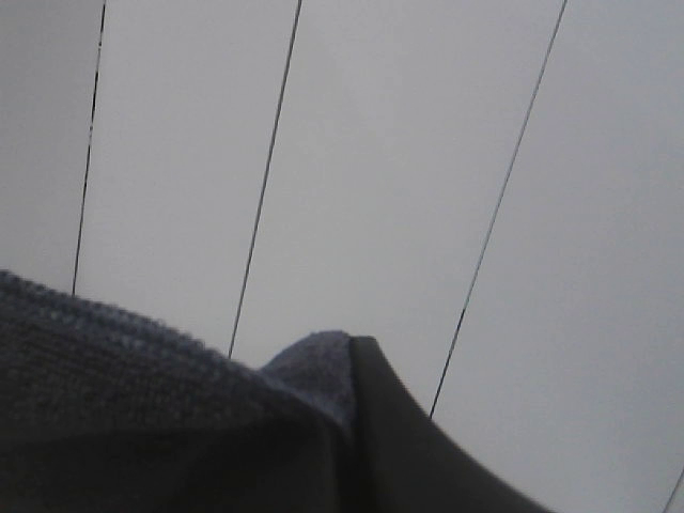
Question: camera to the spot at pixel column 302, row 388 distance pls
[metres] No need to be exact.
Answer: About 0.09 m.

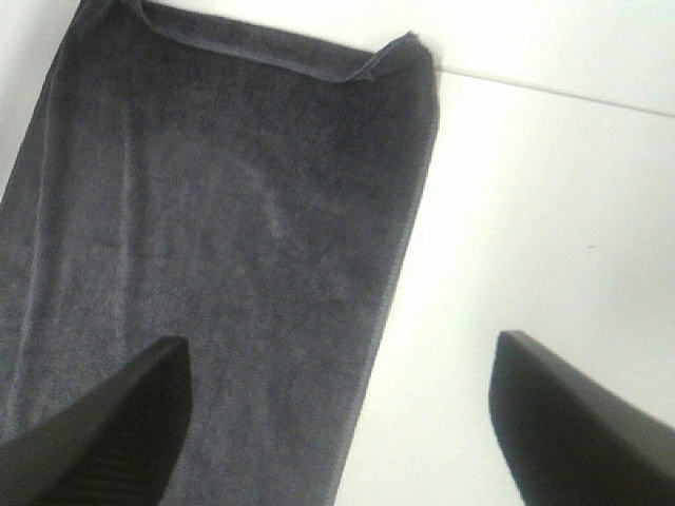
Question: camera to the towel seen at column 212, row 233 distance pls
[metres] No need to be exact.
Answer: About 0.38 m.

